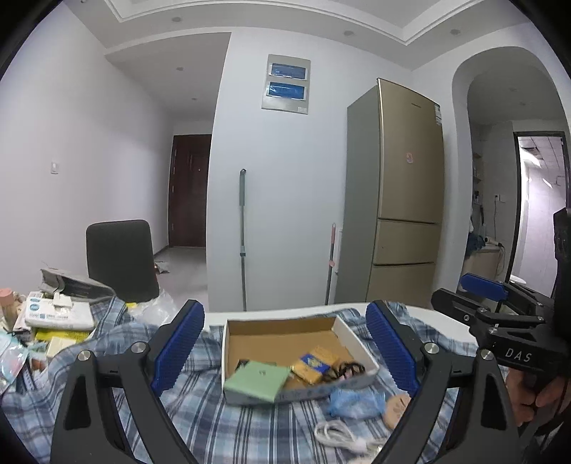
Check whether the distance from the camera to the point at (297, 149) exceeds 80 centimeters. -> Yes
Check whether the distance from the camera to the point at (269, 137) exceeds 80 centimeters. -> Yes
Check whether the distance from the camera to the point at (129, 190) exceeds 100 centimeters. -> Yes
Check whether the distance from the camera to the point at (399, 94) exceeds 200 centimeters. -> No
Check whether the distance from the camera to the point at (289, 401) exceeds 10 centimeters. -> Yes
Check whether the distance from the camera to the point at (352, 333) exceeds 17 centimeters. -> Yes
